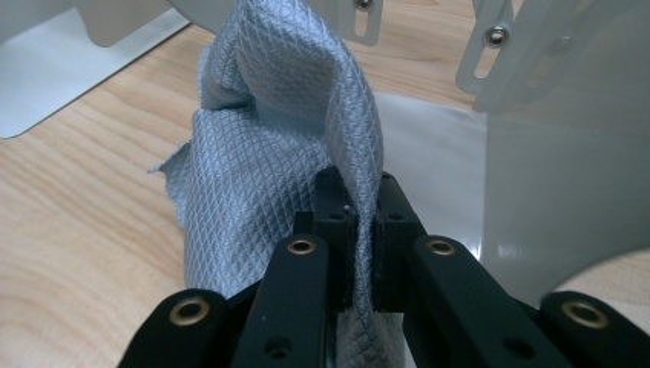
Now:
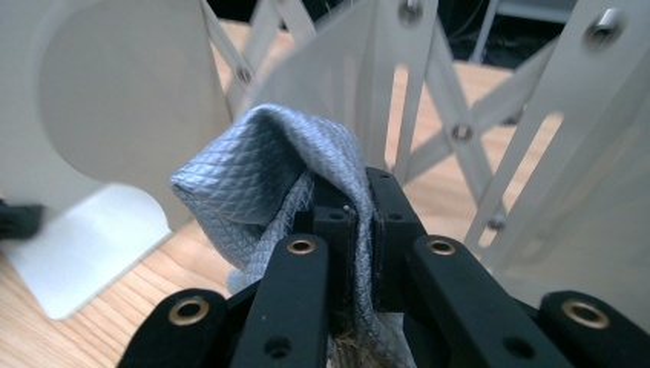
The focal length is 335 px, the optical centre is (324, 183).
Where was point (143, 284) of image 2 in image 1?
[84, 122]
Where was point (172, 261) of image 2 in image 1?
[120, 100]
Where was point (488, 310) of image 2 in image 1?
on the gripper
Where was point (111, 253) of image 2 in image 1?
[46, 92]
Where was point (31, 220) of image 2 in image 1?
out of view
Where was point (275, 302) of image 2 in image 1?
on the gripper
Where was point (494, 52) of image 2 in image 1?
out of view
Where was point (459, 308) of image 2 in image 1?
on the gripper
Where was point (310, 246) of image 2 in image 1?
on the gripper
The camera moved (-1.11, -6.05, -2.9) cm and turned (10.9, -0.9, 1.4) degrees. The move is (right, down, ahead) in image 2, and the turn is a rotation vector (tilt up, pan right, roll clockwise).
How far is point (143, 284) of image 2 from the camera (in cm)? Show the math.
In image 1: (84, 122)
Lens distortion: small
Corrected for the turn = (84, 122) rotated by (-10.9, 0.9, -1.4) degrees = (95, 192)
Disparity in y = 192 - 284 = -92 px
Pixels from centre = 192 - 183 = 9 px
Depth = (focal length × move down - pixels from centre × move ahead) / disparity = (335 × (-6.05) - 9 × (-2.9)) / (-92) = (-2026.75 - (-26.1)) / (-92) = -2000.65 / (-92) = 21.7 cm
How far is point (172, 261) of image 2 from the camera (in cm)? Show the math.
In image 1: (120, 100)
Lens distortion: small
Corrected for the turn = (120, 100) rotated by (-10.9, 0.9, -1.4) degrees = (131, 171)
Disparity in y = 171 - 261 = -90 px
Pixels from centre = 171 - 183 = -12 px
Depth = (focal length × move down - pixels from centre × move ahead) / disparity = (335 × (-6.05) - (-12) × (-2.9)) / (-90) = (-2026.75 - 34.8) / (-90) = -2061.55 / (-90) = 22.9 cm
